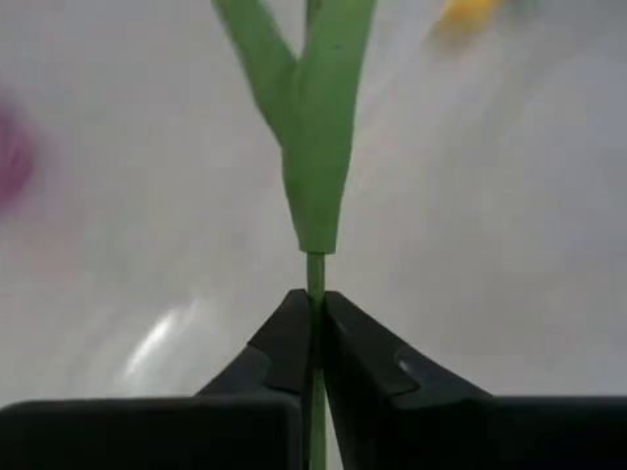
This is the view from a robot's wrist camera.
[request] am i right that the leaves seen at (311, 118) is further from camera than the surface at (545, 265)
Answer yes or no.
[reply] no
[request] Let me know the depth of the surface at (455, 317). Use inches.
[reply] around 10.2 in
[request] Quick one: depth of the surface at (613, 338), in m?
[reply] around 0.279 m
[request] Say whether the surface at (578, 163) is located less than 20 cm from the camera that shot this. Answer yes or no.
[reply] no
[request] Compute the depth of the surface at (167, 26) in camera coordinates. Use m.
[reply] around 0.288 m
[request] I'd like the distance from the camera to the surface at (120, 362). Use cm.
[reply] around 20.4 cm
